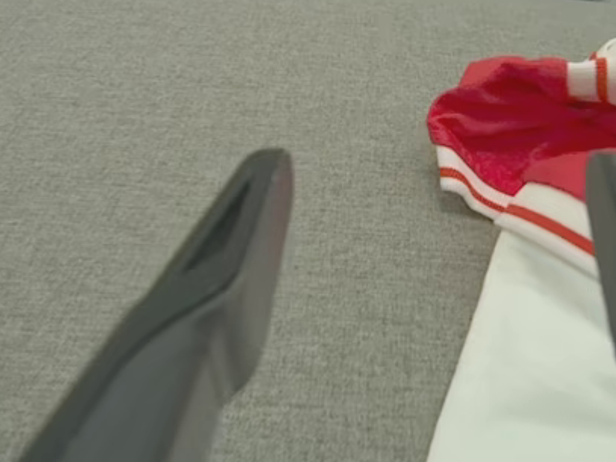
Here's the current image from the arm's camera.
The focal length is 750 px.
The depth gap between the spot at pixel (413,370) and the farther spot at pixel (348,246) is 3.2 cm.
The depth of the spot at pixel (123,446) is 7.2 cm.
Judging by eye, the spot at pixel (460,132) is 24.7 cm from the camera.
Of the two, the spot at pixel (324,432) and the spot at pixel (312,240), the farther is the spot at pixel (312,240).
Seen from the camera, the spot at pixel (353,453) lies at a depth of 19.1 cm.
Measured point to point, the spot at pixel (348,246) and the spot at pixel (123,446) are 17.0 cm apart.
